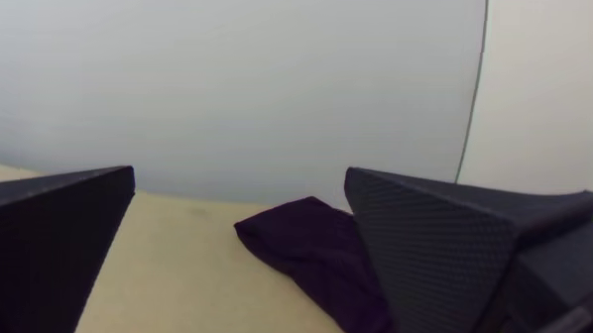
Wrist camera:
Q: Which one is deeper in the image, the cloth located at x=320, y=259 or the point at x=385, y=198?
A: the cloth located at x=320, y=259
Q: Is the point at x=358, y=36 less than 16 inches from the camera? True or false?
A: false
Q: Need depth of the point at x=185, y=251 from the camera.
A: 44.6 centimetres
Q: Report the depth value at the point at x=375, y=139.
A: 68.7 centimetres
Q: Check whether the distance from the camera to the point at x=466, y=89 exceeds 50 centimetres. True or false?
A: true
